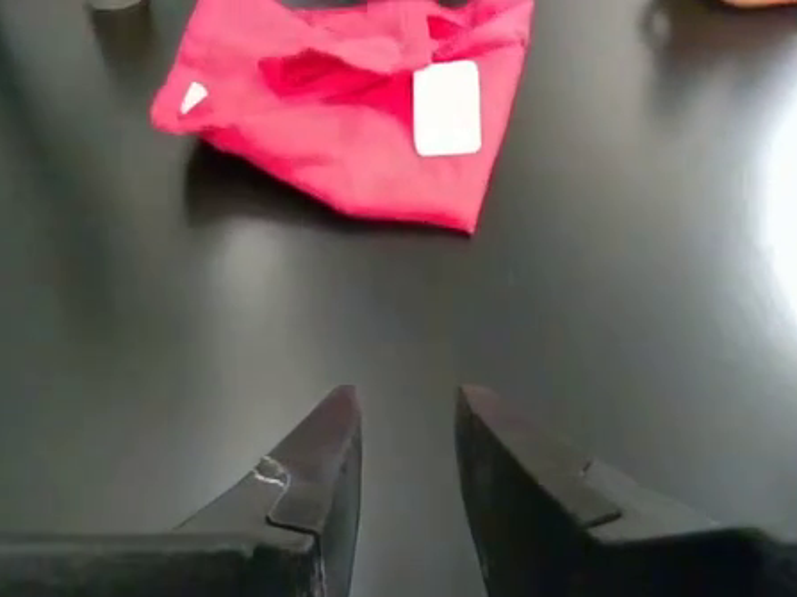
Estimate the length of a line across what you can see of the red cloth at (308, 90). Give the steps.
True size ≈ 19.5 cm
Edges: (171, 72), (507, 117)
Apparent size = √((507 - 171)² + (117 - 72)²) = 339 px
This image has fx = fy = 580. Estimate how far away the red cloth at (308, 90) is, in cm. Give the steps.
Depth = focal length × true size / apparent size = 580 × 19.5 / 339 = 33.4 cm
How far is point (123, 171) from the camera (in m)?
0.327
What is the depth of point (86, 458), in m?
0.240
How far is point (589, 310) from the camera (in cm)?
28.8
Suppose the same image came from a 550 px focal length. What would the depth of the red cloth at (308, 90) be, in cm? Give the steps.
Depth = focal length × true size / apparent size = 550 × 19.5 / 339 = 31.6 cm
